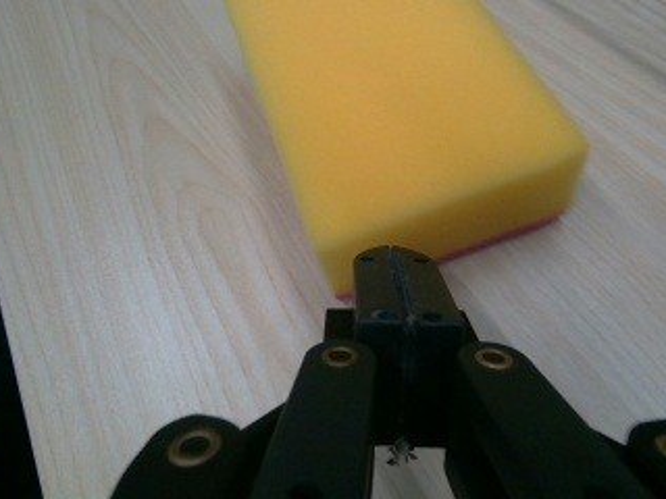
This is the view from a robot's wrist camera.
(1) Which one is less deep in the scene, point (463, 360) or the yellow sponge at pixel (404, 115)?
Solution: Point (463, 360)
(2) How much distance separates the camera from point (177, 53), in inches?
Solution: About 7.3in
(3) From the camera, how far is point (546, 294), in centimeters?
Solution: About 11.8cm
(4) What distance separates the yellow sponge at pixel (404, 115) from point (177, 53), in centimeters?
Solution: About 11.6cm
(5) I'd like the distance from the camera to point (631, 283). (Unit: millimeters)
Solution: About 114mm
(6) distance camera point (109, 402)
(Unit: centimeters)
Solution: About 12.8cm
